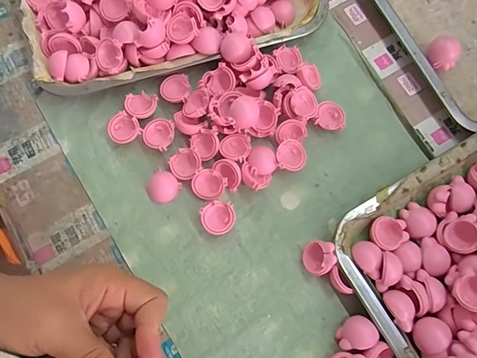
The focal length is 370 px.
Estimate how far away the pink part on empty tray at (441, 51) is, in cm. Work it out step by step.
Endpoints: (425, 53), (461, 53)
Physical span ≈ 3.7 cm
Apparent span = 461 − 425 = 36 px
Distance = focal length × physical span ÷ apparent span = 370 × 3.7 ÷ 36 = 38.0 cm
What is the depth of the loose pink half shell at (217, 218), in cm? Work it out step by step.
Endpoints: (200, 218), (235, 218)
Physical span ≈ 3.2 cm
Apparent span = 235 − 200 = 35 px
Distance = focal length × physical span ÷ apparent span = 370 × 3.2 ÷ 35 = 33.8 cm
